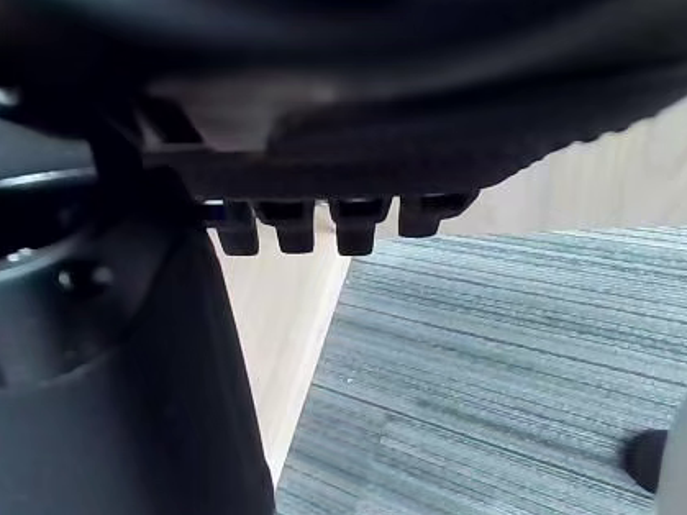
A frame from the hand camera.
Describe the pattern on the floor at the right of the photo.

Thin, uneven streaks or stripes

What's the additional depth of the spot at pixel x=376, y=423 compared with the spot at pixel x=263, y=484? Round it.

about 58 centimetres

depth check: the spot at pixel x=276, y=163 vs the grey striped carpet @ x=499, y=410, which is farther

the grey striped carpet @ x=499, y=410

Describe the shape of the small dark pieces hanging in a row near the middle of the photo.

Blocky, tapering towards the bottom

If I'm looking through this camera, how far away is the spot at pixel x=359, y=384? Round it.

about 68 centimetres

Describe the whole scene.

Dark, blurry equipment fills the top and left of the view, with a row of small black tooth-like pieces hanging down near the middle. Behind it are pale, wood-like surfaces and a grey, streaked carpet. A small dark rounded object and a pale edge are partly visible at the lower right.

